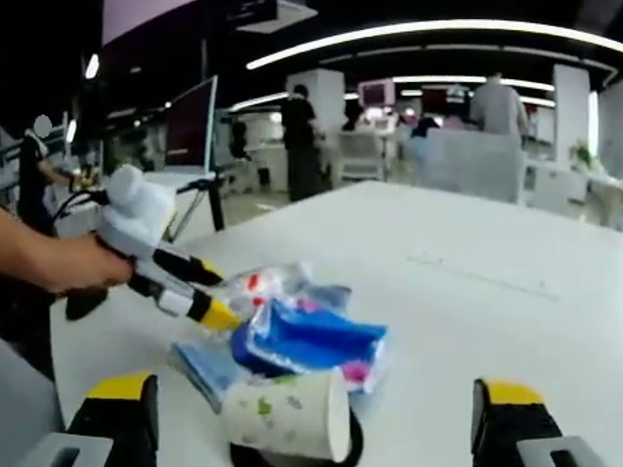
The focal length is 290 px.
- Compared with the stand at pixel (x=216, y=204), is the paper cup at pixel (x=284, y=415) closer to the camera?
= Yes.
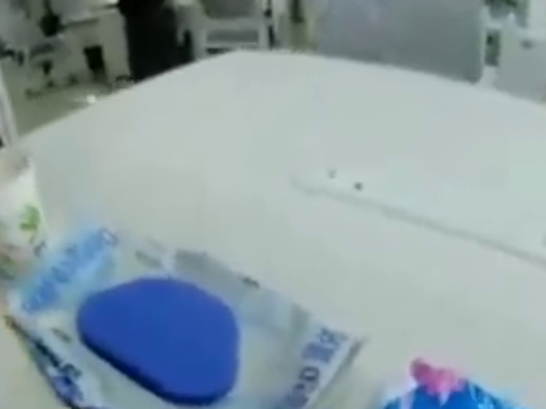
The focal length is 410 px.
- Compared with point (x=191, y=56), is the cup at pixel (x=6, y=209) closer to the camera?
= Yes.
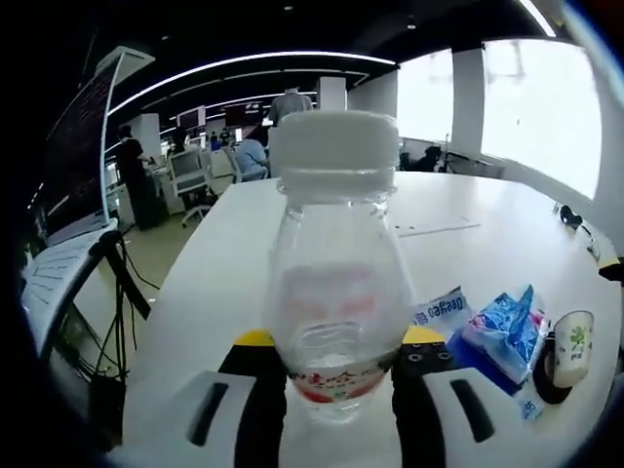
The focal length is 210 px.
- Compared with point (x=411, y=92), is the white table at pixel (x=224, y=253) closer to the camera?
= Yes.
